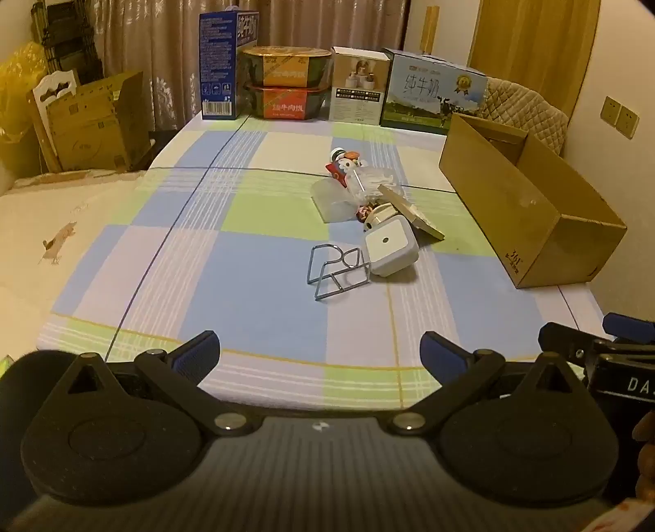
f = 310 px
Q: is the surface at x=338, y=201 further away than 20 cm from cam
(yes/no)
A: Yes
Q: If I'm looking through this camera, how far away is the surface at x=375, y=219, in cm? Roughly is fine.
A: Roughly 38 cm
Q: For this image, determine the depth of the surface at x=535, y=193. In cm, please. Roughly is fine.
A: Roughly 31 cm
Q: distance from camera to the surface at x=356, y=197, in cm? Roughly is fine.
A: Roughly 43 cm
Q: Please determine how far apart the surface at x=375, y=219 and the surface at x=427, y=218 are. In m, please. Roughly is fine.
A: Roughly 0.12 m
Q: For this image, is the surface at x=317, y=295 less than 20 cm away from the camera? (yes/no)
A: No
